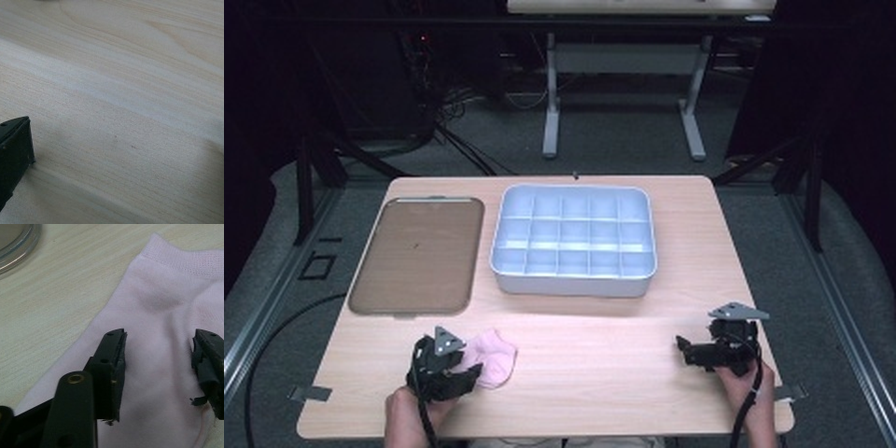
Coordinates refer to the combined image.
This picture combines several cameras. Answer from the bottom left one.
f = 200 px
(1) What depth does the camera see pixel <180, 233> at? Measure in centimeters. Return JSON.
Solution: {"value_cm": 13.8}
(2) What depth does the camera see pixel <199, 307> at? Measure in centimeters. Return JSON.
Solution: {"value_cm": 11.8}
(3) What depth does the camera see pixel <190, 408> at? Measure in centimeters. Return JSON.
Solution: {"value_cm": 9.7}
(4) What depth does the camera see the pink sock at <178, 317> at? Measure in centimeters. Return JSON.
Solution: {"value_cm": 11.7}
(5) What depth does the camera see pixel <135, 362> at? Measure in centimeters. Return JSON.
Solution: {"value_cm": 10.6}
